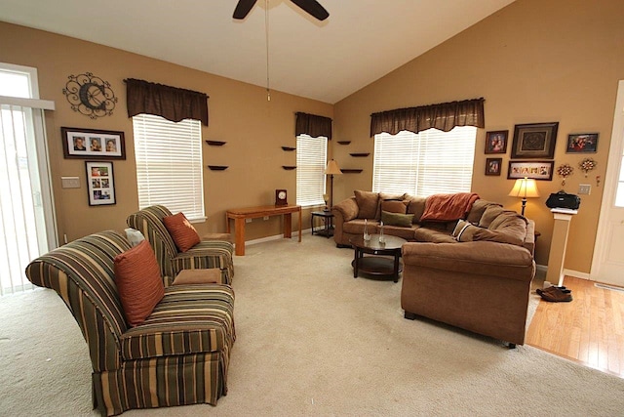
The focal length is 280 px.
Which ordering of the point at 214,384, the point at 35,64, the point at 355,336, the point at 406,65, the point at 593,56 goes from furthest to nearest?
the point at 406,65 > the point at 593,56 > the point at 35,64 > the point at 355,336 > the point at 214,384

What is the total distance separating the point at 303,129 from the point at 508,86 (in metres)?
3.43

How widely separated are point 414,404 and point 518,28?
16.4 ft

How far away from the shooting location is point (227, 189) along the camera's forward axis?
4777 millimetres

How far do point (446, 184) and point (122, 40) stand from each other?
5.16 meters

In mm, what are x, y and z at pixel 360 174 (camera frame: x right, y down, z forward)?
(1042, -737, 6125)

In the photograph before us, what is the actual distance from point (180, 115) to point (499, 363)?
4.53 m

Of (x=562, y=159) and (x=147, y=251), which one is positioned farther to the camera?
(x=562, y=159)

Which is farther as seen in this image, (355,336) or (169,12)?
(169,12)

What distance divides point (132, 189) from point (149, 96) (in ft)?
4.12

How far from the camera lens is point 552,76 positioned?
386 centimetres

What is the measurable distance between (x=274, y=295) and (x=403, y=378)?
5.34 feet

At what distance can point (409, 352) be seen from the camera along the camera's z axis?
2201 mm

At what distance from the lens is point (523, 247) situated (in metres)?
2.21

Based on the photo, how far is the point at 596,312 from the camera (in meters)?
2.92

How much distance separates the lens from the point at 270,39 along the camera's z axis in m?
3.85

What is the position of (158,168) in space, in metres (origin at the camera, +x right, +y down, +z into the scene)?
(-2.17, -0.56, 4.00)

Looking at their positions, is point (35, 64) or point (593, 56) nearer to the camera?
point (35, 64)

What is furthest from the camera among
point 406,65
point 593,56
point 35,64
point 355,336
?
point 406,65

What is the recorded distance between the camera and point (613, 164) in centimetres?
353

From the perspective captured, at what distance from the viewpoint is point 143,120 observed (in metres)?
3.80

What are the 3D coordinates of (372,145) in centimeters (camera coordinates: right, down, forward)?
(126, -129, 586)

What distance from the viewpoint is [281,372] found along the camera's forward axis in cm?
197
